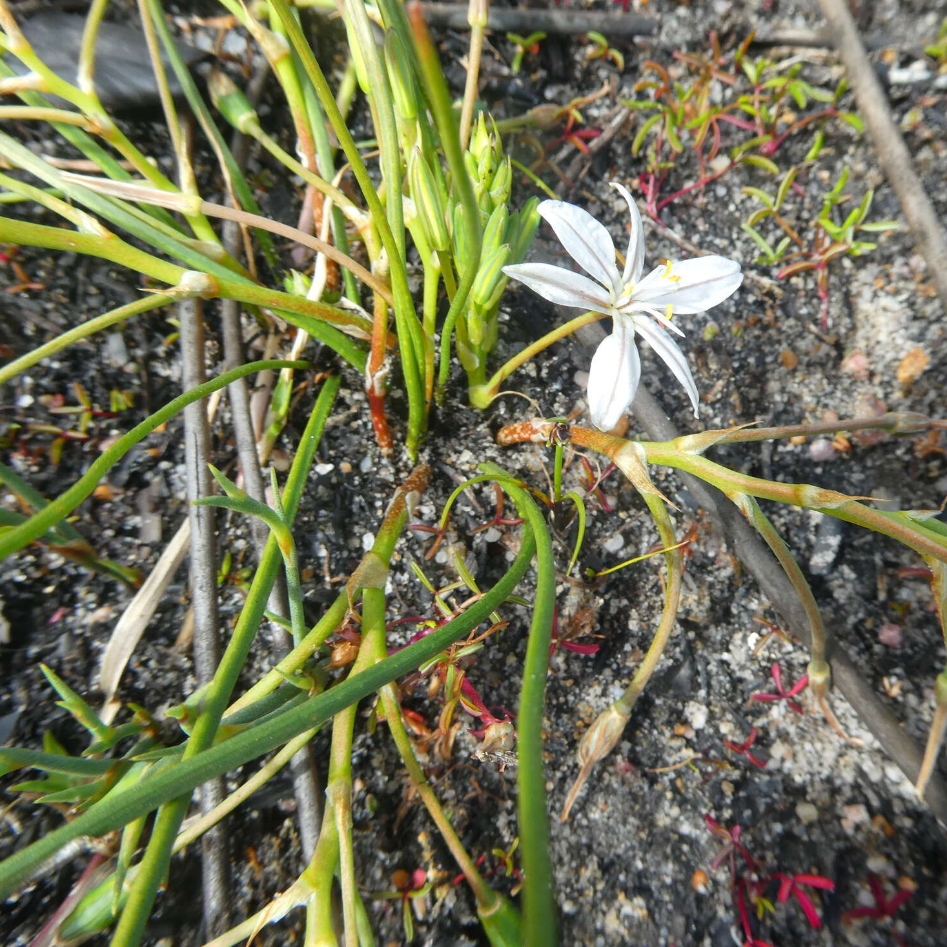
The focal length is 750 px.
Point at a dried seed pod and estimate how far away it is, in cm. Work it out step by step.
Pixel: (596, 747)
Opposite edges: (559, 816), (618, 705)
Apparent span = √((618 - 559)² + (816 - 705)²) = 126 px
Real span ≈ 1.2 cm
Depth = focal length · real span / apparent span = 750 · 1.2 / 126 = 7.1 cm
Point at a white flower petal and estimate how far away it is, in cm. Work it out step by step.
Pixel: (613, 376)
Opposite edges: (601, 429), (625, 317)
Apparent span = √((625 - 601)² + (429 - 317)²) = 115 px
Real span ≈ 1.1 cm
Depth = focal length · real span / apparent span = 750 · 1.1 / 115 = 7.2 cm
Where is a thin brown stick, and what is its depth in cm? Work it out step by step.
Pixel: (254, 483)
Opposite edges: (254, 80), (306, 860)
Apparent span = √((306 - 254)² + (860 - 80)²) = 782 px
Real span ≈ 9.3 cm
Depth = focal length · real span / apparent span = 750 · 9.3 / 782 = 8.9 cm
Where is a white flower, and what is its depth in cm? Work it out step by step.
Pixel: (626, 302)
Opposite edges: (558, 201), (698, 413)
Apparent span = √((698 - 558)² + (413 - 201)²) = 254 px
Real span ≈ 2.6 cm
Depth = focal length · real span / apparent span = 750 · 2.6 / 254 = 7.7 cm
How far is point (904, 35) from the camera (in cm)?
12.1
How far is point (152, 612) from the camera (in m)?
0.090
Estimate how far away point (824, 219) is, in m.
0.112
